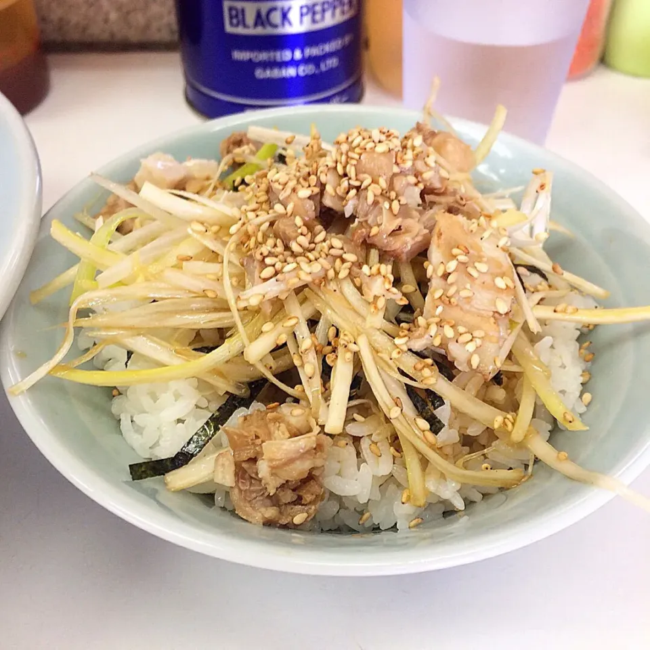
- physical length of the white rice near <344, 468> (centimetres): 10.8
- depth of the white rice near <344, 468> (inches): 9.1
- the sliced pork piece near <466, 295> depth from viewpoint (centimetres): 22.3
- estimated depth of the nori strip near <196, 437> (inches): 9.4
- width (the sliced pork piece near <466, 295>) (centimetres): 2.0
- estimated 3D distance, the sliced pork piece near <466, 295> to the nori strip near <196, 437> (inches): 2.8
